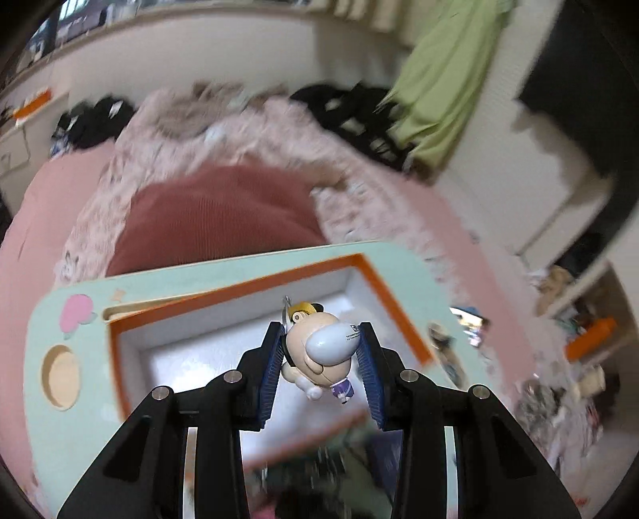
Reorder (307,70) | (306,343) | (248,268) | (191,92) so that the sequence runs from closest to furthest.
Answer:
(306,343) → (248,268) → (191,92) → (307,70)

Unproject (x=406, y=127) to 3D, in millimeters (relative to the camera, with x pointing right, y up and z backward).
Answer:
(362, 569, -838)

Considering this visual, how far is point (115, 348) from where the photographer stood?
0.423ft

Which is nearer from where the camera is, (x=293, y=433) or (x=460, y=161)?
(x=293, y=433)

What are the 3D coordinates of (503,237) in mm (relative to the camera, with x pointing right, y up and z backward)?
(668, 109, -696)

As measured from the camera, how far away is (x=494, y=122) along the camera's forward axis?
2.020 ft

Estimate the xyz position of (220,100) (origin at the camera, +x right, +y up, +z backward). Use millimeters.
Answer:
(-404, 694, -790)

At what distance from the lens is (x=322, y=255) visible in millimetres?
306

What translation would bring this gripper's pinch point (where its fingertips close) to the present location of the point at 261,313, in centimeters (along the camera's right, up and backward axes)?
(-5.4, -0.9, -9.8)

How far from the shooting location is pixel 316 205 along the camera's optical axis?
576mm

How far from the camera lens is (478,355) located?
0.865 ft

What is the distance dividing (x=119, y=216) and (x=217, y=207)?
364mm

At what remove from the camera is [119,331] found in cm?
13.9

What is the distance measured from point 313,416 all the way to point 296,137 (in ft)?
2.38

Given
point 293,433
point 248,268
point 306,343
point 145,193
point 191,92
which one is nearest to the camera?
point 306,343

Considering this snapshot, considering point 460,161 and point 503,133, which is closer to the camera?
point 503,133

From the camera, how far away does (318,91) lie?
94.9 centimetres

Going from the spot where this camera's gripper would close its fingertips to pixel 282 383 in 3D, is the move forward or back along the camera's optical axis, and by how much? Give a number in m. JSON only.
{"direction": "forward", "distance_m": 0.071}

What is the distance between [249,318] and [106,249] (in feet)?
1.38

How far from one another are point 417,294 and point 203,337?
0.26 m

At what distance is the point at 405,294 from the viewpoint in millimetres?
300

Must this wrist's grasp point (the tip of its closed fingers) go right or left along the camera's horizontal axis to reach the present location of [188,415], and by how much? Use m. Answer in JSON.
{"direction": "left", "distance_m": 0.042}

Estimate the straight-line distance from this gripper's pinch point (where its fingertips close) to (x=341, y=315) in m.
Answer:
0.13

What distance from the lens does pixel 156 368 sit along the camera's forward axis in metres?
0.18

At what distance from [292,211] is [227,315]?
20.0 cm

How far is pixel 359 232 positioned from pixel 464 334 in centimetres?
36.4

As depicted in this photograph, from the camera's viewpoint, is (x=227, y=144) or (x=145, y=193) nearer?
(x=145, y=193)
